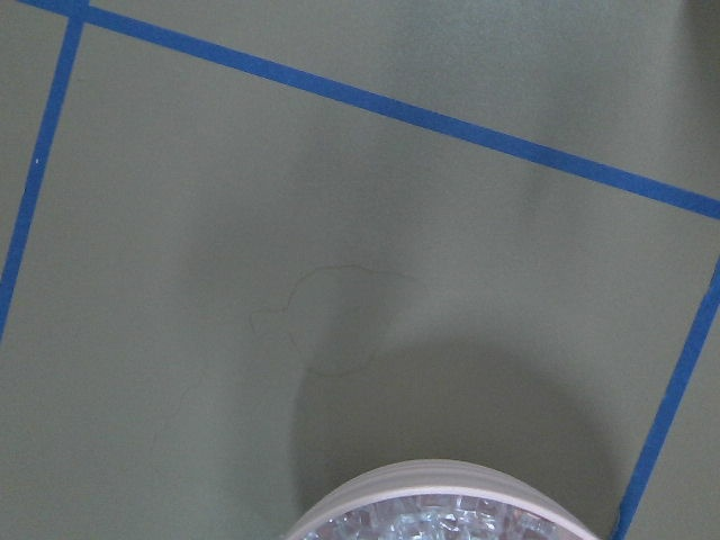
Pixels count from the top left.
Depth check: is pixel [399, 162] in front of pixel [414, 482] from the camera's point of view?
Answer: no
Guess how far pixel [129, 423] is from the lens. Answer in inches. No need to be exact.
Answer: The depth is 13 in.
Estimate the distance between the camera and pixel [326, 165]. Answer in inches. No need to be exact.
Answer: The camera is 12 in from pixel [326, 165].
Depth reading at pixel [131, 114]? Answer in inches. No need to be exact.
Answer: Roughly 12 in from the viewpoint.
How far is it from pixel [669, 376] over to pixel [131, 114]? Answer in inches. No need to be exact.
Answer: Close to 14 in.
So how far is pixel [326, 165] from pixel [132, 406]? Answer in inches. No need to be exact.
Answer: They're about 8 in apart.
